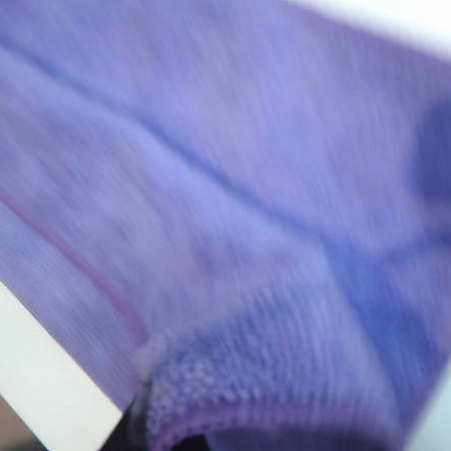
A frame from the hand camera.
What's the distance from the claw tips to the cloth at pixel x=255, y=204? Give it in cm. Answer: 6.7 centimetres
